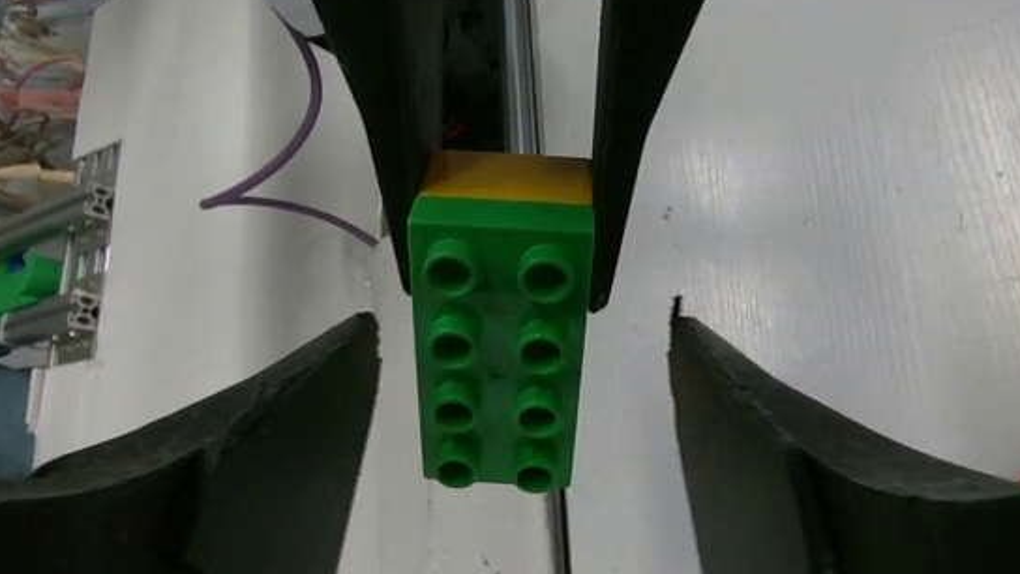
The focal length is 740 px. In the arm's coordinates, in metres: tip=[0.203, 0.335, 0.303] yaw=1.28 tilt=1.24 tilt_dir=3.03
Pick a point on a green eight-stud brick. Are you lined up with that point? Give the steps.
Green eight-stud brick: pixel (505, 338)
Going straight down, the gripper lands at: (521, 331)
Error right in the picture ~ 0.007 m (as if seen from straight overhead; perspective puts the point's pixel left of the landing spot)
Error up in the picture ~ -0.004 m
Picture right, in the arm's axes = (cos(yaw), sin(yaw)) = (cos(1.28), sin(1.28)) = (0.287, 0.958)
Picture up, in the arm's axes = (-sin(yaw), cos(yaw)) = (-0.958, 0.287)
Move = error right * picture right + error up * picture up = 0.007 * (0.287, 0.958) + (-0.004) * (-0.958, 0.287) = (0.006, 0.006) m
Target = tip + move = (0.203, 0.335) + (0.006, 0.006) = (0.209, 0.341) m
Distance to move = sqrt(0.006**2 + 0.006**2) = 0.008 m
Lined up (within 0.02 m)? 0.008 < 0.02, so yes
